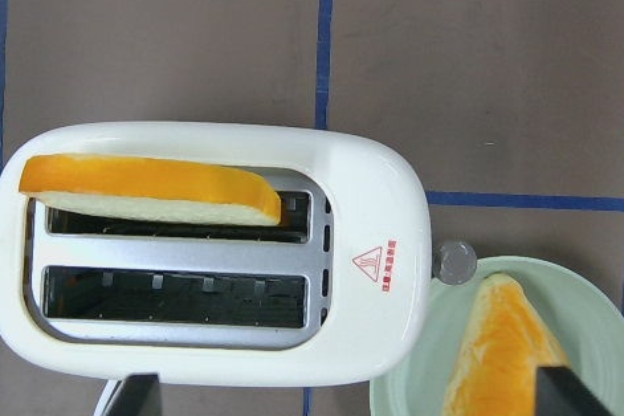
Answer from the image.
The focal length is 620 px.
<question>How far ahead of the fingertips, in the direction they point, is the small grey knob @ column 456, row 260? A rough figure will do. Say it as you would aloud.</question>
<answer>seventeen centimetres</answer>
<question>distance left right from fingers to the small grey knob @ column 456, row 260? A rough figure will do. Say it as you would aloud.</question>
<answer>right seven centimetres</answer>
<question>How far to go forward till I'm level with the toaster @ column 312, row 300? A rough figure will do. Say it as you would aloud.</question>
<answer>fourteen centimetres</answer>
